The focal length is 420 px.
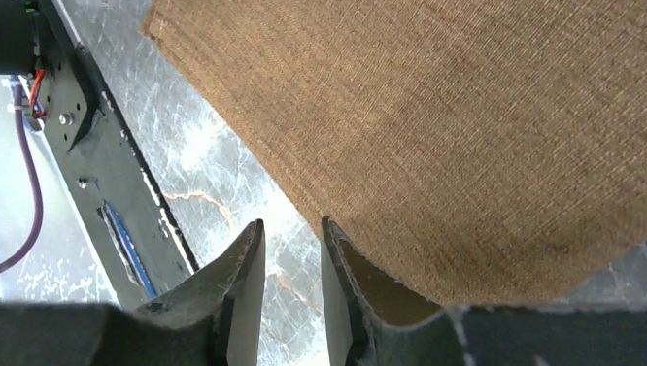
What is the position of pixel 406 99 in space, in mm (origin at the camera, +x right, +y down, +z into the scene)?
(31, -32, 161)

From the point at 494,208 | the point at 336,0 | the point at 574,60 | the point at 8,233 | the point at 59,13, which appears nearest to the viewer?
the point at 574,60

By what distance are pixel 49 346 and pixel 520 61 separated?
14.3 centimetres

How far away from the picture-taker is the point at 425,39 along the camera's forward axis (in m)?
0.152

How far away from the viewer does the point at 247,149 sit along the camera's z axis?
0.725 ft

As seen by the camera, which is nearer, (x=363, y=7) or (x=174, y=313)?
(x=174, y=313)

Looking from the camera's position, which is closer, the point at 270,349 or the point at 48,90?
the point at 270,349

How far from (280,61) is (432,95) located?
0.075 meters

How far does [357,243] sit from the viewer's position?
186 millimetres

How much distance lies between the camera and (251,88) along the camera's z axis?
20.8 centimetres

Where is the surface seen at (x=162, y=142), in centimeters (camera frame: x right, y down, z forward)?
(-10.5, -2.7, 26.7)

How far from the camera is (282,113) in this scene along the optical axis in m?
0.198

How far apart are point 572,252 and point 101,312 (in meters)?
0.144

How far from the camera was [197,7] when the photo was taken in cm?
22.2

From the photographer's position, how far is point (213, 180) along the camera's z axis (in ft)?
0.796

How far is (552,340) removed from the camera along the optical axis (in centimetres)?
3.4

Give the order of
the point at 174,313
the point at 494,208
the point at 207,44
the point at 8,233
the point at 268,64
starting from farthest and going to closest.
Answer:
1. the point at 8,233
2. the point at 207,44
3. the point at 268,64
4. the point at 494,208
5. the point at 174,313

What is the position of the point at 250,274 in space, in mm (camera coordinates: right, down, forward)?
(-17, 21, 98)

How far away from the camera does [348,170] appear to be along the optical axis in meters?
0.182

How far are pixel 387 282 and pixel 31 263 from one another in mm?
515

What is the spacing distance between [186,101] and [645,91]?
8.33 inches

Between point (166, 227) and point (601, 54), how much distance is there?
0.826ft
